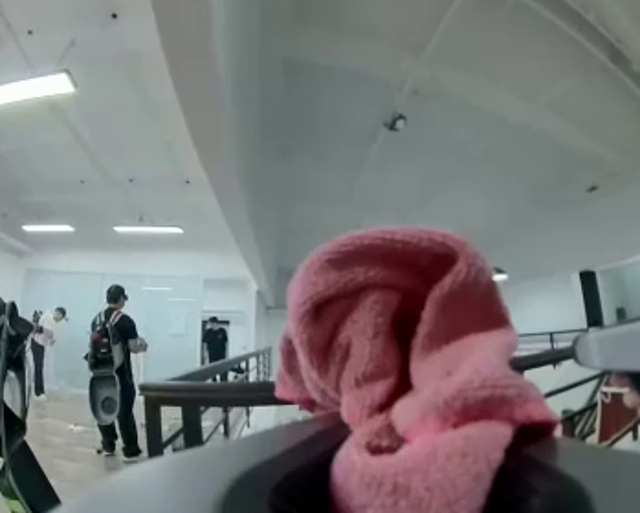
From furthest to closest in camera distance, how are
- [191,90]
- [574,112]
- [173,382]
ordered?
[574,112]
[191,90]
[173,382]

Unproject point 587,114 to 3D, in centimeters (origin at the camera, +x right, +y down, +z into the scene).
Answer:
(306.1, -182.9, 211.4)

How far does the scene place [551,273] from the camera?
4761 millimetres

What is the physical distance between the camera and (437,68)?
221.9 centimetres

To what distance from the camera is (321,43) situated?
215.3cm

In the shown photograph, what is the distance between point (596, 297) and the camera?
417.6 centimetres

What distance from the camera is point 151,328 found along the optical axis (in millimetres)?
4893

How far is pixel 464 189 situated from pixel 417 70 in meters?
2.622

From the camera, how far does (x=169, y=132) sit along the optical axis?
341.8cm

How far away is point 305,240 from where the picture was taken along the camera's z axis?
6.681 metres

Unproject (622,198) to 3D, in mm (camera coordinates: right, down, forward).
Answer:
(5389, -1213, 3090)

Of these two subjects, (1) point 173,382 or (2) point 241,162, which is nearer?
(1) point 173,382

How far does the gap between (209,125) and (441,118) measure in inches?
104.81

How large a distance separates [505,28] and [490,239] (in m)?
5.382

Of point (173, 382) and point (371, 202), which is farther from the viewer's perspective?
point (371, 202)

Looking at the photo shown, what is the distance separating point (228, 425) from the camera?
73.80 inches

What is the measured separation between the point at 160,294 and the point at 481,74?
6.057 meters

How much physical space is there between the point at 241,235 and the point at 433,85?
8.034ft

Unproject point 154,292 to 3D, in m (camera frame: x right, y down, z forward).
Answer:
(-3.215, 0.644, 5.165)

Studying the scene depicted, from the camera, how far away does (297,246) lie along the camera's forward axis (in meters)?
7.028

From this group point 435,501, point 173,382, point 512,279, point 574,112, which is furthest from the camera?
point 512,279

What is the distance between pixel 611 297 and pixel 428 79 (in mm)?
6517

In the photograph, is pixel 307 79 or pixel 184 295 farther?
pixel 184 295
